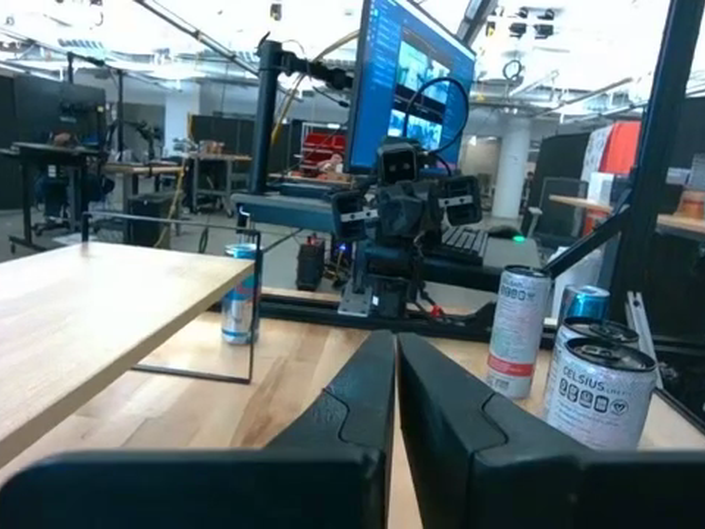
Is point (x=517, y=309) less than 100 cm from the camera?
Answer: yes
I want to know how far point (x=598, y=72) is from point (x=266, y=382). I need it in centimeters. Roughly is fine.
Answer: about 491 cm
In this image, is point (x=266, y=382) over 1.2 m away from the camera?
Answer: no
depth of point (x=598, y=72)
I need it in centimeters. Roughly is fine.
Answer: about 440 cm
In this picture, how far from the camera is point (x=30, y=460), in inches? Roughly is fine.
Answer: about 15 in
